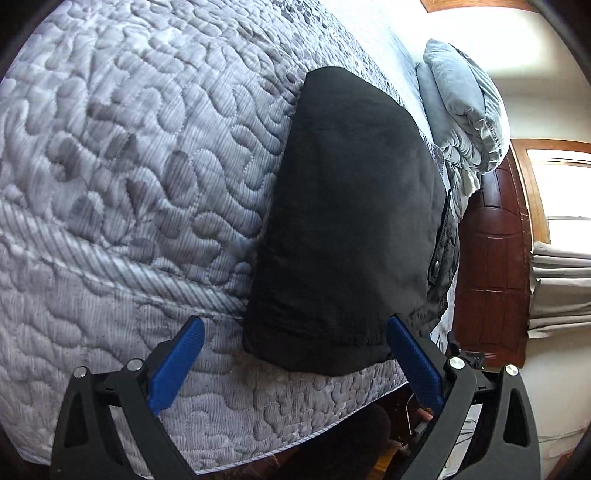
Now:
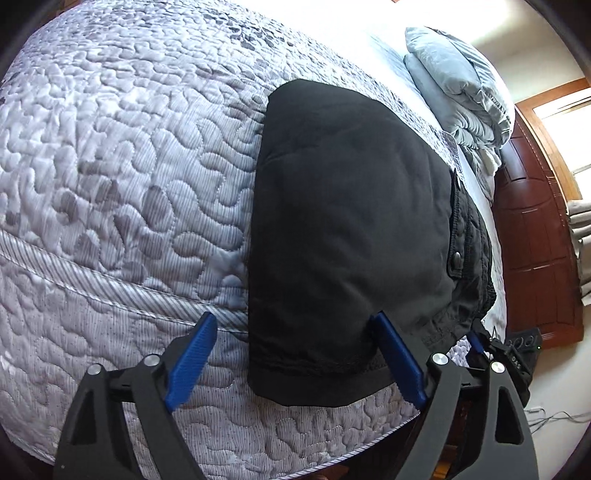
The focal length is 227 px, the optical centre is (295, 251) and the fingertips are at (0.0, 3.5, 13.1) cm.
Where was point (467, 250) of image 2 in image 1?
[443, 262]
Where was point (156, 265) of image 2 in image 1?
[171, 244]
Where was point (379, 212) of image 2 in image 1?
[393, 210]
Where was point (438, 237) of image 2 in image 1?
[428, 245]
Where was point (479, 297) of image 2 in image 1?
[439, 305]
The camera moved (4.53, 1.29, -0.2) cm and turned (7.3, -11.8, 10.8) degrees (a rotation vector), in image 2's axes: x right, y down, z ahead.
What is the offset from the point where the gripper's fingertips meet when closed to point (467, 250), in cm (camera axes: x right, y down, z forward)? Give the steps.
Same point in image 1: (443, 262)
Lens distortion: too large to triangulate
Depth by eye ≈ 20.7 cm
Right of the camera ≈ 19.9 cm
Down from the camera ≈ -0.1 cm
Offset = (right, down, depth) - fingertips = (19.9, -0.1, 20.7) - (0.0, 3.5, 13.1) = (19.9, -3.6, 7.6) cm
Would the fingertips close on that exact spot? no
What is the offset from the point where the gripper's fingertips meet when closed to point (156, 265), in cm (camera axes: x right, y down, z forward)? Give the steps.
Same point in image 1: (171, 244)
Lens distortion: too large to triangulate
Depth by eye ≈ 12.3 cm
Right of the camera ≈ -8.7 cm
Down from the camera ≈ 0.9 cm
Offset = (right, down, depth) - fingertips = (-8.7, 0.9, 12.3) - (0.0, 3.5, 13.1) = (-8.7, -2.6, -0.8) cm
Would the fingertips close on that exact spot? no
